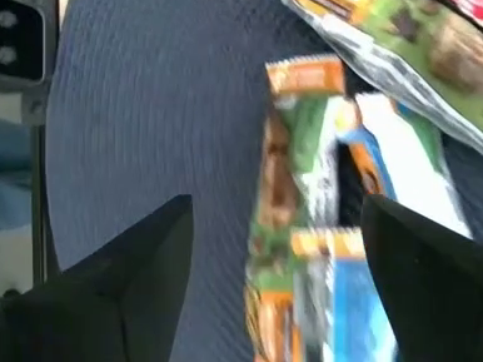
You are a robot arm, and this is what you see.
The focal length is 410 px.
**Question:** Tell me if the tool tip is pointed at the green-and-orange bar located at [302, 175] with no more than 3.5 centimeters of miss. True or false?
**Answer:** True.

